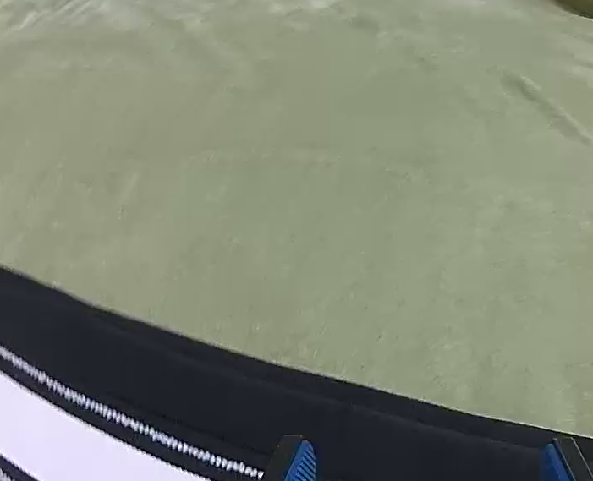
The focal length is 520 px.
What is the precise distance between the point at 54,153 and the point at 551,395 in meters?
0.302

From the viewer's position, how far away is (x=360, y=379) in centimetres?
18.7

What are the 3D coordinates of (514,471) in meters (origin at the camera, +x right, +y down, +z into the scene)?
(0.068, 0.074, 0.145)

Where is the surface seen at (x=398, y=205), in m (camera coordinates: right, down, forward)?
(0.049, -0.017, 0.252)

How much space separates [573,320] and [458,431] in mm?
85

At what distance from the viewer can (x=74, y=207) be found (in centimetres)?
26.2

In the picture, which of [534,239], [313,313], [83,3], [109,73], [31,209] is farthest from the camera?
[83,3]

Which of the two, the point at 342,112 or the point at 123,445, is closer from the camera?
the point at 123,445

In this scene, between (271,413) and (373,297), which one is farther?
(373,297)

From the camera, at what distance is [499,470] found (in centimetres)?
14.6

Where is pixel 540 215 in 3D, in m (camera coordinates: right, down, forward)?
(0.124, -0.015, 0.247)

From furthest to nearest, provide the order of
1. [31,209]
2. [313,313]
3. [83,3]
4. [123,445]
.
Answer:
[83,3], [31,209], [313,313], [123,445]

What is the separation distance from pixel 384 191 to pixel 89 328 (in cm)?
15.4

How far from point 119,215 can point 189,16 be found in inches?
10.35

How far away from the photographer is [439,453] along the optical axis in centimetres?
15.2

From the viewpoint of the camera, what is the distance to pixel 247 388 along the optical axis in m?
0.172

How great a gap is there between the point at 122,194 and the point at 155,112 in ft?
0.262

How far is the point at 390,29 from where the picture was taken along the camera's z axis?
0.404 m

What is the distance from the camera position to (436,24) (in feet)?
1.365

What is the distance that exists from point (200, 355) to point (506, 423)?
0.367 ft

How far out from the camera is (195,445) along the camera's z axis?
15.8 centimetres

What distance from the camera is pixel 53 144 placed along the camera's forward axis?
1.004 feet

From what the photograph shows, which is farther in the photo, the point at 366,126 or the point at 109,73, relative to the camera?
the point at 109,73
